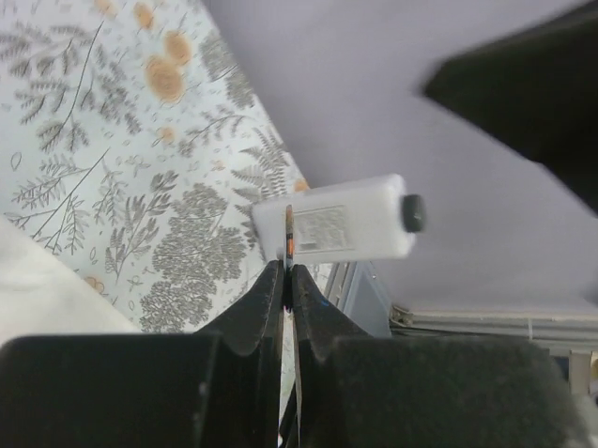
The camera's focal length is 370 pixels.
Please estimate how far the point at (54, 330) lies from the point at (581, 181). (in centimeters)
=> 29.2
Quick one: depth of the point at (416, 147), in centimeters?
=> 48.3
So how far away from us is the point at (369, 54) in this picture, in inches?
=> 16.1
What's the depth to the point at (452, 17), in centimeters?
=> 36.3
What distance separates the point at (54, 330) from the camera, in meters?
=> 0.228
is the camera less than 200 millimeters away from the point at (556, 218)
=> no
